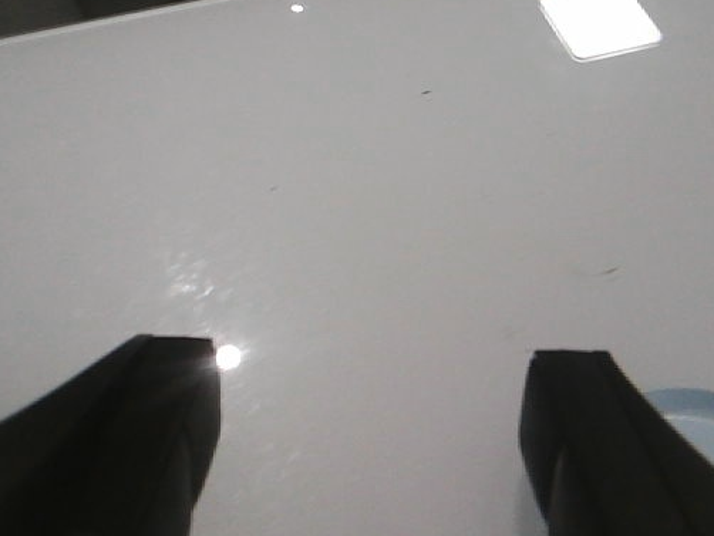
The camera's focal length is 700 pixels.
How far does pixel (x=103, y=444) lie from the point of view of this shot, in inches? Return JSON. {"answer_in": 3.5}
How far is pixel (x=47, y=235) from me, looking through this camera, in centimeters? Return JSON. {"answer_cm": 55.8}
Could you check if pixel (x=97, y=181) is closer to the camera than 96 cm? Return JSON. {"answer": true}
